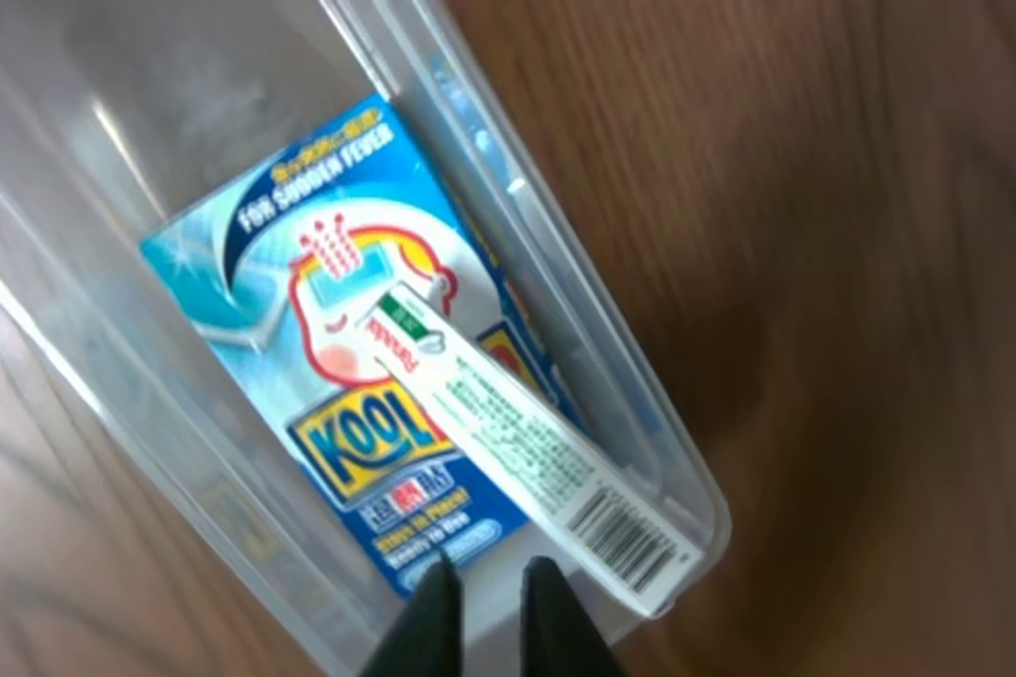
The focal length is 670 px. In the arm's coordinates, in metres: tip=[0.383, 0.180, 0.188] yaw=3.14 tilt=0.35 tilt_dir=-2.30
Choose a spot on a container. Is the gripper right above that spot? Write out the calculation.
Container: at (56, 116)
Going straight down, the gripper lands at: (392, 387)
Offset right in the picture ≈ -0.117 m
Offset up in the picture ≈ 0.100 m
Picture right, in the arm's axes = (cos(yaw), sin(yaw)) = (cos(3.14), sin(3.14)) = (-1.000, 0.002)
Picture up, in the arm's axes = (-sin(yaw), cos(yaw)) = (-0.002, -1.000)
Move = offset right × picture right + offset up × picture up = -0.117 × (-1.000, 0.002) + 0.100 × (-0.002, -1.000) = (0.117, -0.100) m
New position = tip + move = (0.383, 0.180) + (0.117, -0.100) = (0.500, 0.080) m
Length of the move = √(0.117² + (-0.100)²) = 0.154 m
Lined up (within 0.02 m)? 0.154 ≥ 0.02, so no
